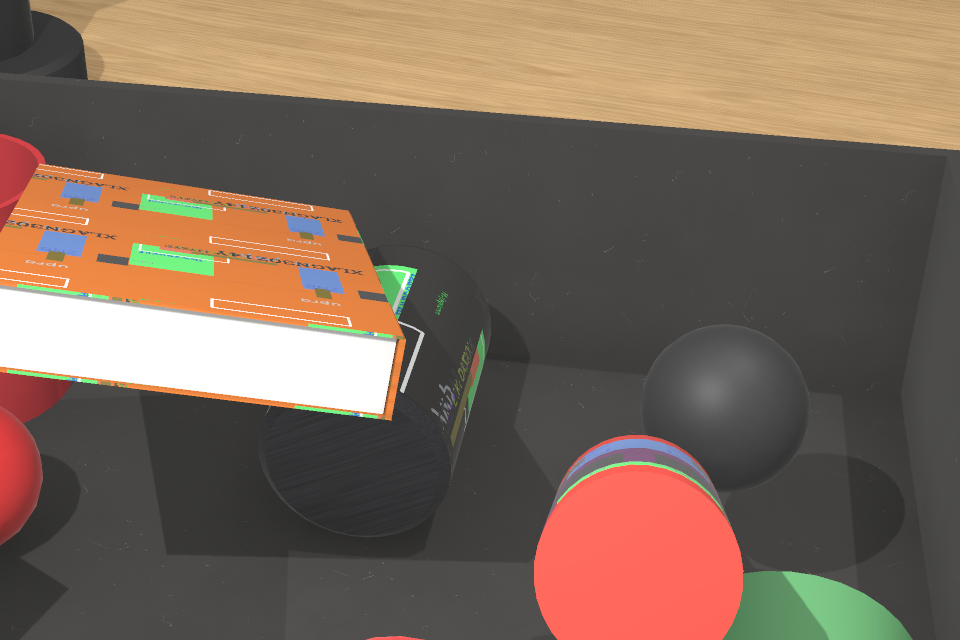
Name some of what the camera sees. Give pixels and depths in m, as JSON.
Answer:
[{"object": "ball", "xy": [728, 404], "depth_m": 0.490}, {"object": "bottle", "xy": [638, 548], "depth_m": 0.376}]

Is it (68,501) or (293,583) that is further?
(68,501)

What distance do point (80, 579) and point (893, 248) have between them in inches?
14.06

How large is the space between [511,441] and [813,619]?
9.09 inches

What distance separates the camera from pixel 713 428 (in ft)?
1.611

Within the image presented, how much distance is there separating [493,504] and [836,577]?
0.445 feet

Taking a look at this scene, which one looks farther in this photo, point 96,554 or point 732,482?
point 96,554

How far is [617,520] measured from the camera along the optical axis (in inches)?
14.82

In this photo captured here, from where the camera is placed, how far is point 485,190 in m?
0.665

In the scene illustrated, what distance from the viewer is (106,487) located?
2.020 ft

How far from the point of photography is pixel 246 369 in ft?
1.500

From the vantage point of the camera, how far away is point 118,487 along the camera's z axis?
616 millimetres

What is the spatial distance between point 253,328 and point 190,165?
0.806 ft

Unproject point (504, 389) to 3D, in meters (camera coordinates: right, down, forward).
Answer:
(0.011, 0.031, 0.682)

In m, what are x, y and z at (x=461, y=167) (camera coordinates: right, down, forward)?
(-0.008, -0.066, 0.661)

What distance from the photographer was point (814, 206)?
645 millimetres

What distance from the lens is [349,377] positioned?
0.463 metres
